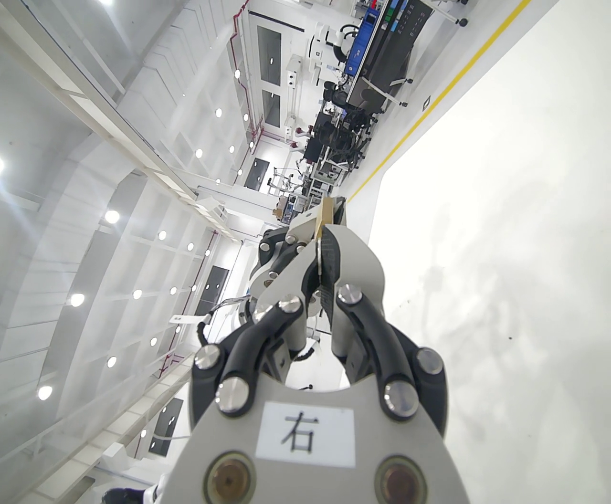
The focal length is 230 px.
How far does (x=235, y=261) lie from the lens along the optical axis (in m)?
6.455

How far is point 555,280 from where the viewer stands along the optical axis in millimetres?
163

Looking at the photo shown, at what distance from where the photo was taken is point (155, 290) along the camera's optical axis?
4.875 meters

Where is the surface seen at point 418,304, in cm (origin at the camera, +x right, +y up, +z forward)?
(16.1, -9.3, 33.0)

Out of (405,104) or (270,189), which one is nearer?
(405,104)

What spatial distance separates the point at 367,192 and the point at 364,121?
1880mm

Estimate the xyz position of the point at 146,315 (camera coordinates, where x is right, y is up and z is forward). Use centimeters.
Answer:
(-349.5, -160.1, 469.5)

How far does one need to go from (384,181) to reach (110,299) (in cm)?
484.4

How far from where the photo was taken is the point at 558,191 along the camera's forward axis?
0.177 m

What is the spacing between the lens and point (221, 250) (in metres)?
6.491

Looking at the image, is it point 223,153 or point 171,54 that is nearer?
point 171,54

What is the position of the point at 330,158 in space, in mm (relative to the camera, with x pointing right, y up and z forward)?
(472, 1720, 4743)

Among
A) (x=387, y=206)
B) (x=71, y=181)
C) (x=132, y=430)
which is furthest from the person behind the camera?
(x=132, y=430)

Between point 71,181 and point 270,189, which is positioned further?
point 270,189

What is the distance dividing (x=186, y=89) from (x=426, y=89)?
4.044m

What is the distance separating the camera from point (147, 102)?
10.834 ft

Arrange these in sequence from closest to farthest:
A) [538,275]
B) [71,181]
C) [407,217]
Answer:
[538,275], [407,217], [71,181]

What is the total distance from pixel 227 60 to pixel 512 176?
256.07 inches

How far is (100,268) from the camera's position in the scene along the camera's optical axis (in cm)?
329.9

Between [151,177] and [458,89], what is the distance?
4.511 m

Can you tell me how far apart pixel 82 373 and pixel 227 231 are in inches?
165.70

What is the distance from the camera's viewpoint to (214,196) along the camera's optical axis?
5356mm

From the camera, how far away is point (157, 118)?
357.8 centimetres
